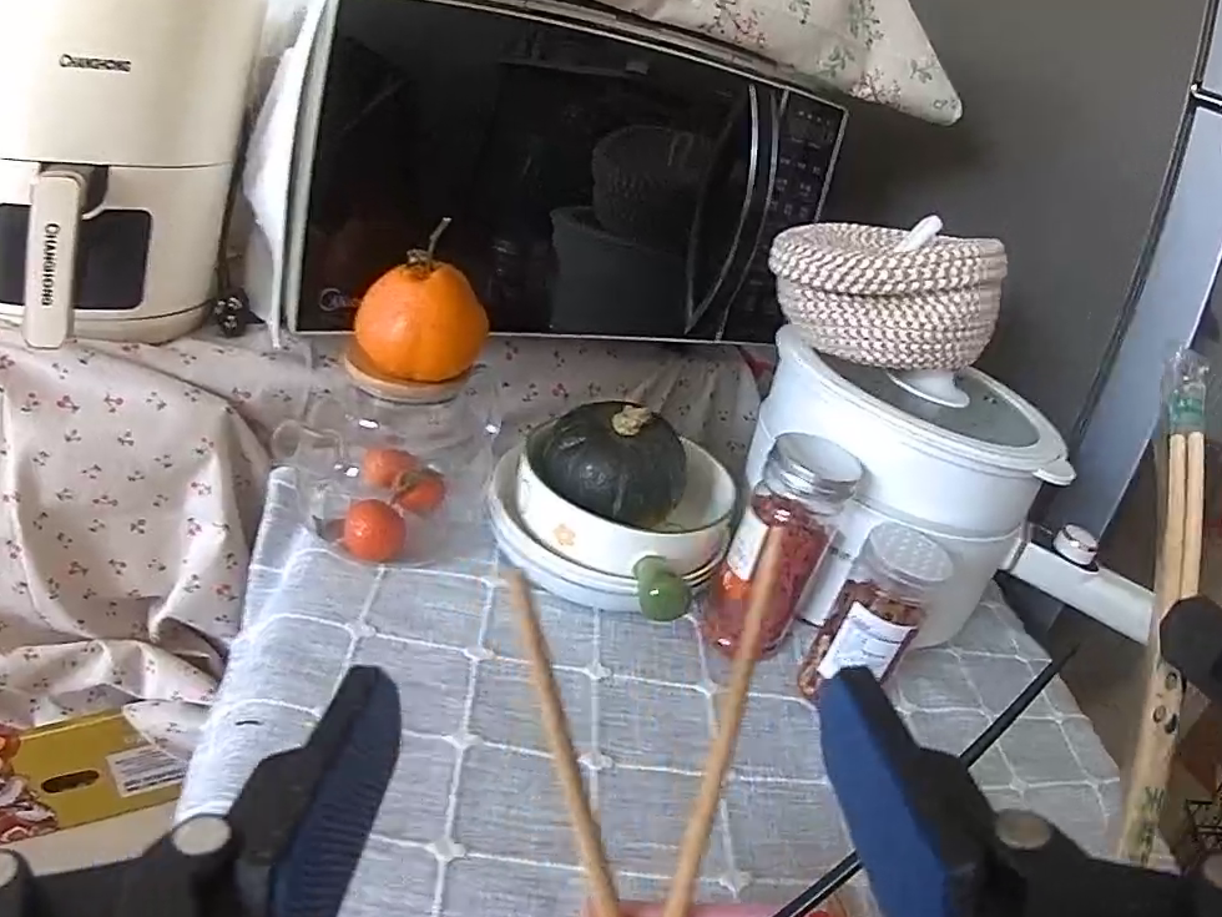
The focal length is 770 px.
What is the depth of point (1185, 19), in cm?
44.7
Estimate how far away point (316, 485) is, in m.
0.510
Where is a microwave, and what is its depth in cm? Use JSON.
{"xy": [610, 170], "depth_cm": 55.3}
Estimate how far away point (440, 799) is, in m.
0.354
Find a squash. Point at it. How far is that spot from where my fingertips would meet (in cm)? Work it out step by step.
Where the fingertips would meet: pixel (605, 686), depth ~ 13.1 cm
Squash: pixel (610, 458), depth ~ 50.1 cm
Forward = object depth - fingertip depth = 50.1 - 13.1 = 37.0 cm
Right of the fingertips ~ 0.2 cm
Down from the fingertips ~ -5.3 cm
Straight-line distance = sqrt(forward**2 + right**2 + down**2) = sqrt(37.0**2 + 0.2**2 + (-5.3)**2) = 37.4 cm
